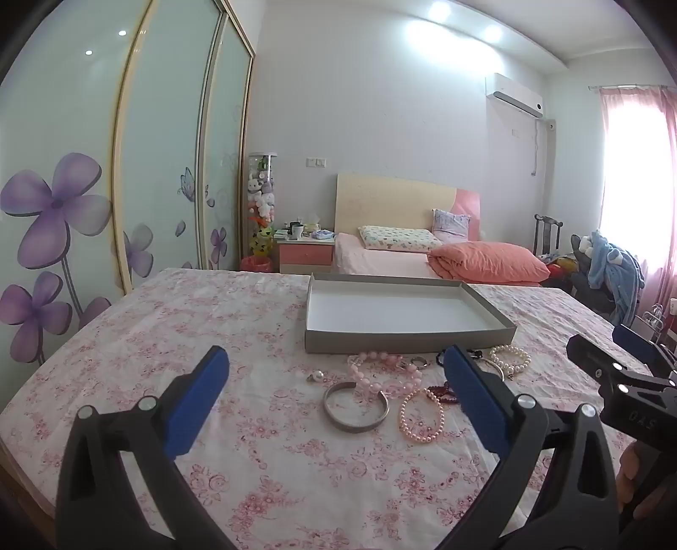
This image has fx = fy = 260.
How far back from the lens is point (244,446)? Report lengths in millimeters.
179
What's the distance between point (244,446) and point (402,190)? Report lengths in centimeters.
236.7
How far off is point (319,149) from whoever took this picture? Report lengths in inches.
84.2
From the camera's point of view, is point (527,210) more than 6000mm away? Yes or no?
no
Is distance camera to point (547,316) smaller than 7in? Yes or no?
no
